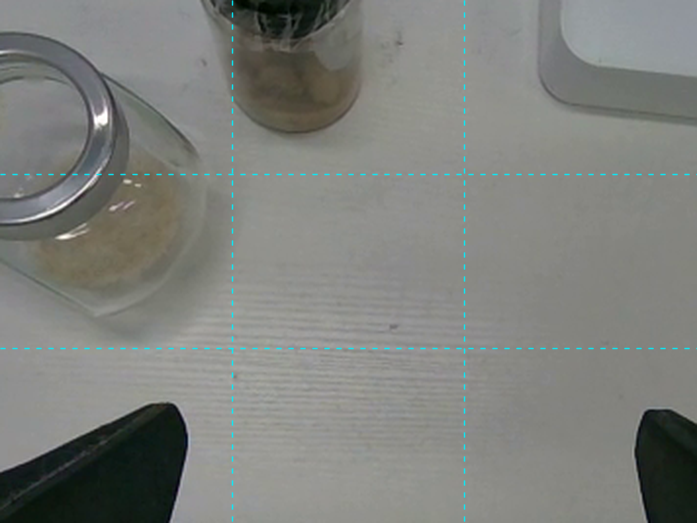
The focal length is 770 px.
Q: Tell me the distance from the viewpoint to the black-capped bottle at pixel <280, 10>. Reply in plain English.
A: The depth of the black-capped bottle at pixel <280, 10> is 28.3 cm.
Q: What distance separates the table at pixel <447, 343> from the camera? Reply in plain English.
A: The distance from the camera to the table at pixel <447, 343> comes out to 35.2 cm.
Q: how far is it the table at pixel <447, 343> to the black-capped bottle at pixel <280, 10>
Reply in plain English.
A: A string stretched from the table at pixel <447, 343> to the black-capped bottle at pixel <280, 10> would measure 15.9 cm.
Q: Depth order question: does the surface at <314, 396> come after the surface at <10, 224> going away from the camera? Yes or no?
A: yes
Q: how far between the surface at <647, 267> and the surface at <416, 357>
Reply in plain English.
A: The distance of the surface at <647, 267> from the surface at <416, 357> is about 12.3 cm.
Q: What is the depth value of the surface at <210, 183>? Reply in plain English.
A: The depth at the surface at <210, 183> is 37.2 cm.
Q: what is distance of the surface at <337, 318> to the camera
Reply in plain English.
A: The camera is separated from the surface at <337, 318> by 35.5 cm.
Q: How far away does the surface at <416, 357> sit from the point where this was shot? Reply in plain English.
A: Relative to the camera, the surface at <416, 357> sits at a depth of 35.0 cm.
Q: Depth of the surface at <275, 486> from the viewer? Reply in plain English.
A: In camera coordinates, the surface at <275, 486> has a depth of 33.4 cm.
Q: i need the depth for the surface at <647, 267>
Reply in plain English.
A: Relative to the camera, the surface at <647, 267> sits at a depth of 36.3 cm.
